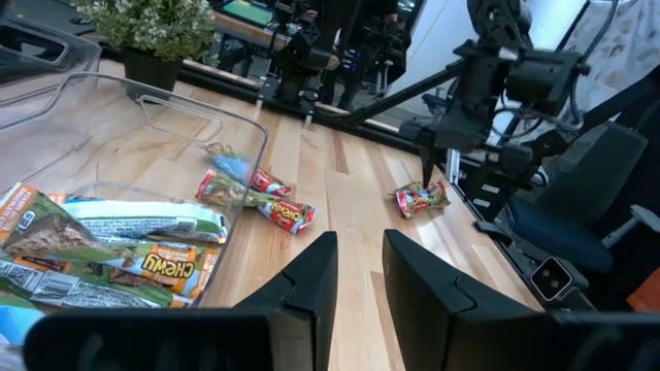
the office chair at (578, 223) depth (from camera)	2.084 m
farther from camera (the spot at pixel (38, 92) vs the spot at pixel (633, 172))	the spot at pixel (633, 172)
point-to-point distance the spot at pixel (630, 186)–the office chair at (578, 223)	0.350 m
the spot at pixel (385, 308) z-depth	0.329 m
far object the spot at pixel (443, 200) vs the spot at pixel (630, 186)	the spot at pixel (630, 186)
